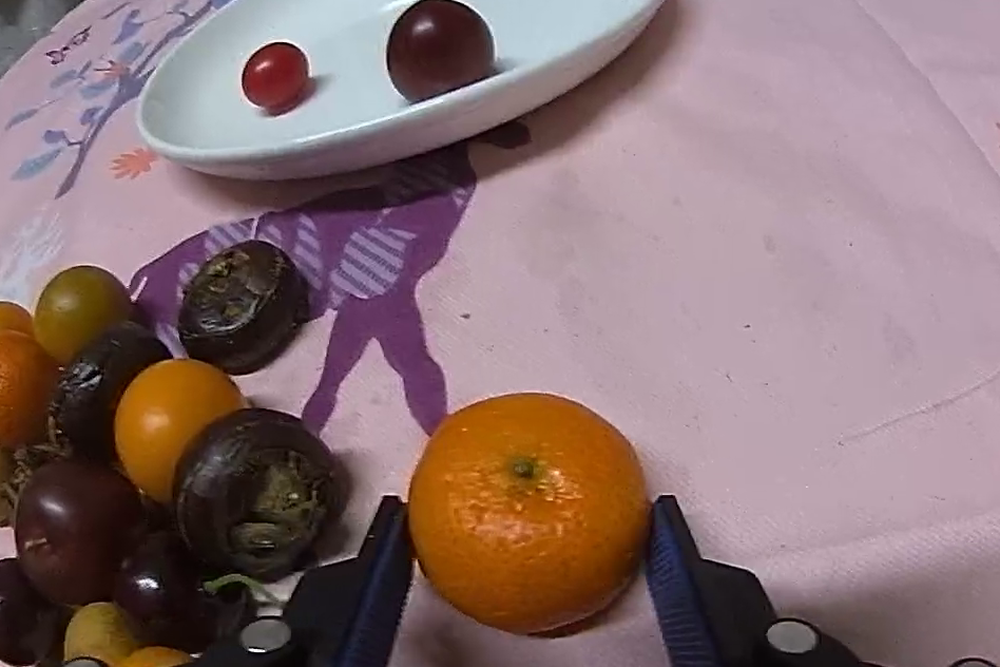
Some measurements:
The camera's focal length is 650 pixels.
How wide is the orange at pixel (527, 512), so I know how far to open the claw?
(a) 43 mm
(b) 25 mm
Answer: a
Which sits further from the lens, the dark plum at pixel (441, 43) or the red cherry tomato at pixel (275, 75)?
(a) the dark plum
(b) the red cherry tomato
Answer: b
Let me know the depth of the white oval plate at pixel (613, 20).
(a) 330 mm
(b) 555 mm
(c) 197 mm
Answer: c
